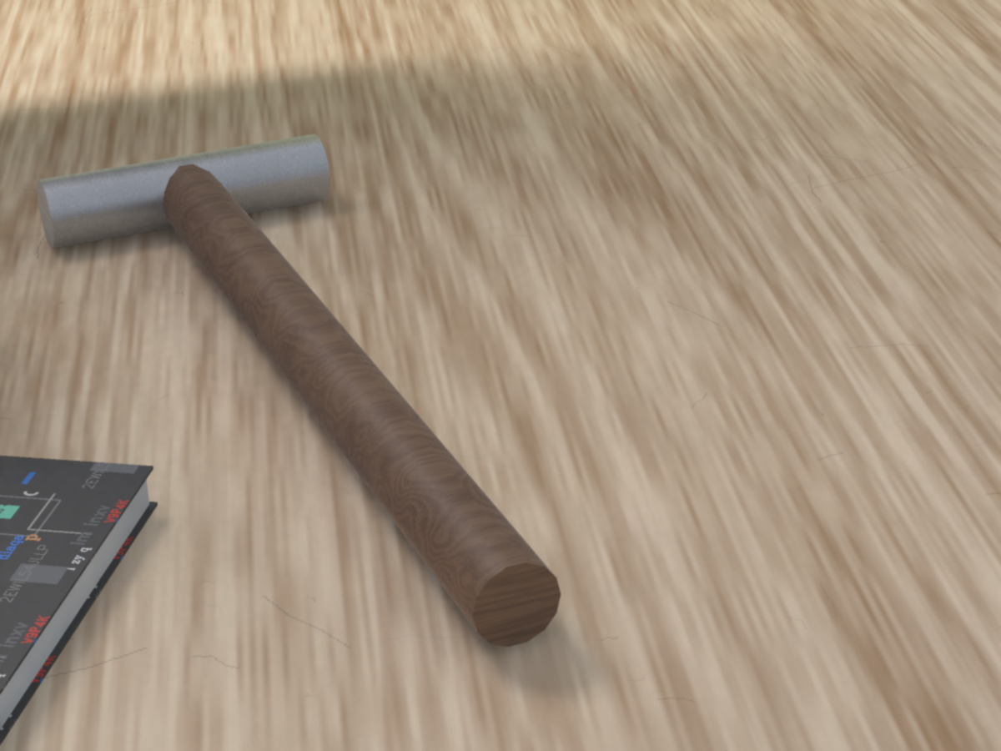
- Hey, which is nearer the camera, the spot at pixel (138, 221) or the spot at pixel (414, 502)?
A) the spot at pixel (138, 221)
B) the spot at pixel (414, 502)
- B)
- Hey, which is nearer the camera, the spot at pixel (871, 45) or the hammer at (319, 358)?
A) the spot at pixel (871, 45)
B) the hammer at (319, 358)
- B)
- Hey, which is nearer the camera, the spot at pixel (960, 105) or the spot at pixel (792, 710)?
A) the spot at pixel (960, 105)
B) the spot at pixel (792, 710)
- B)
- Hey, which is nearer the camera, the spot at pixel (50, 576) or the spot at pixel (262, 251)?
A) the spot at pixel (50, 576)
B) the spot at pixel (262, 251)
- A)
- Please estimate how far the hammer at (319, 358) lies from the spot at pixel (960, 105).
A) 11 centimeters
B) 39 centimeters
C) 6 centimeters
D) 20 centimeters
- B)
- Work out how far the spot at pixel (50, 576) is from the spot at pixel (871, 45).
A) 262 centimeters
B) 122 centimeters
C) 57 centimeters
D) 26 centimeters
- C)
